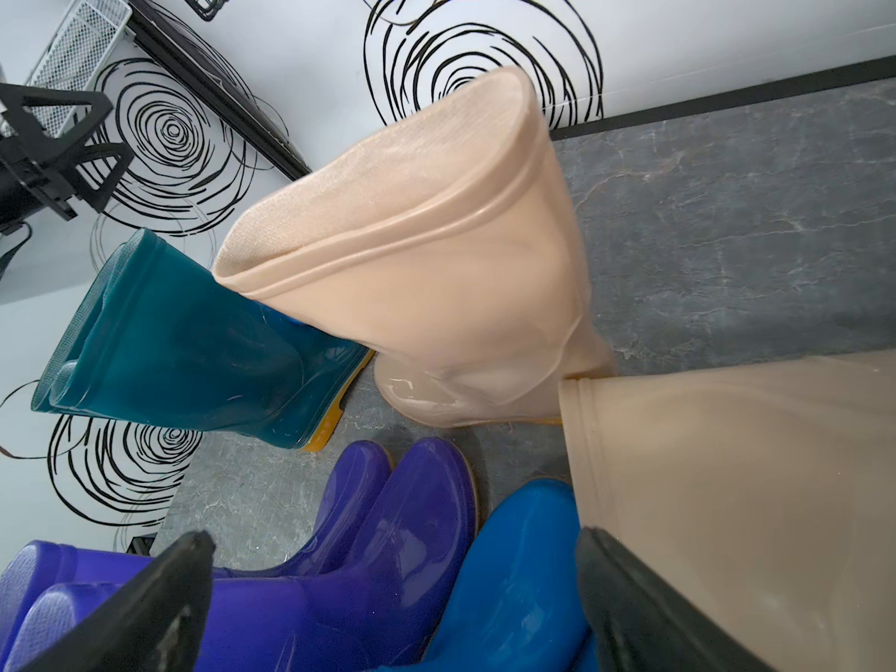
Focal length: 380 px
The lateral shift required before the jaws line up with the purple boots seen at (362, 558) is 0.027 metres to the left.
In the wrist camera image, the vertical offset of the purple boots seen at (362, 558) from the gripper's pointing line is 0.197 metres down.
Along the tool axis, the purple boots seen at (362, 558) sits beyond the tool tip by 0.132 metres.
